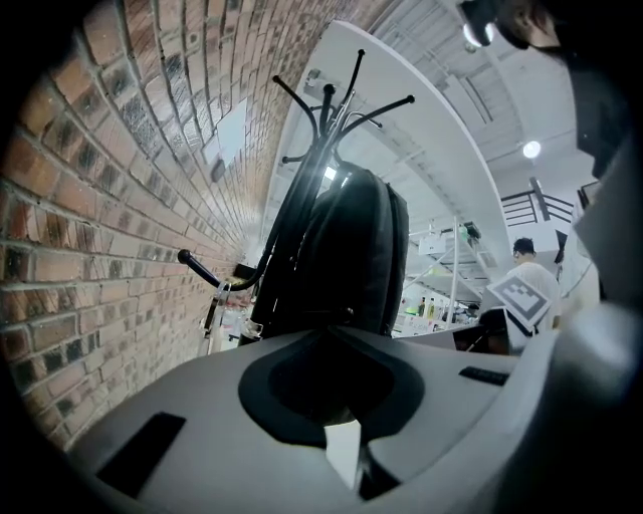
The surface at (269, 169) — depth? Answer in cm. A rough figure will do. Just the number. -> 169
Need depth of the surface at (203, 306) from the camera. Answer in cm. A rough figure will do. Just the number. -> 111
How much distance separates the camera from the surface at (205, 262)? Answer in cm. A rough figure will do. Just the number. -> 88
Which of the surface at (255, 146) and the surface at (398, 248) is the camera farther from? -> surface at (255, 146)
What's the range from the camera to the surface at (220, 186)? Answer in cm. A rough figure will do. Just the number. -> 67
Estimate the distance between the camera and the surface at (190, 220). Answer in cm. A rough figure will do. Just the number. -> 52
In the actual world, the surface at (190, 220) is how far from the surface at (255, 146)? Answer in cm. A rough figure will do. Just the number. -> 70
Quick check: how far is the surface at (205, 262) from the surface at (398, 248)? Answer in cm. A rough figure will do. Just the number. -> 113
